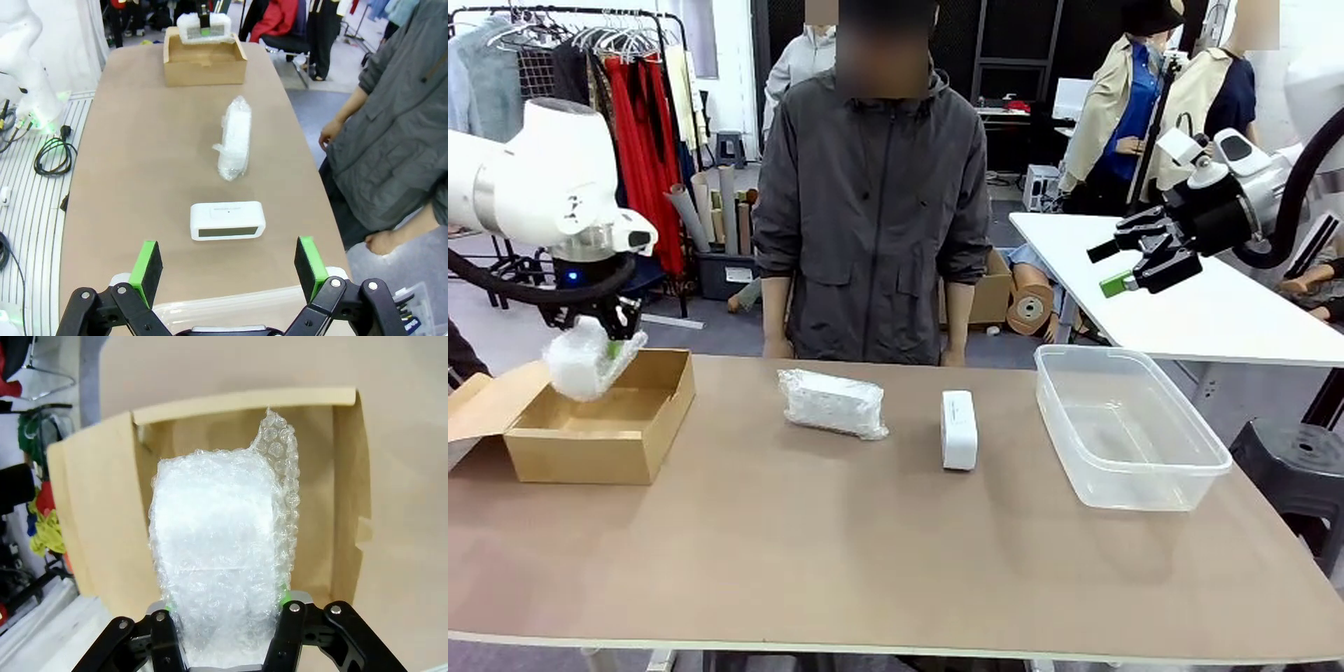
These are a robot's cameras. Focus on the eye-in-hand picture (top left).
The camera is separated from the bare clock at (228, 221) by 439 millimeters.
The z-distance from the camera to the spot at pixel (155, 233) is 485 millimeters.
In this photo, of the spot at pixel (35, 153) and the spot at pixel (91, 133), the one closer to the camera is the spot at pixel (91, 133).
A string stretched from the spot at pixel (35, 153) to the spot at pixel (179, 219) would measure 628 millimeters.
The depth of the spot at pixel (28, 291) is 481 millimeters.
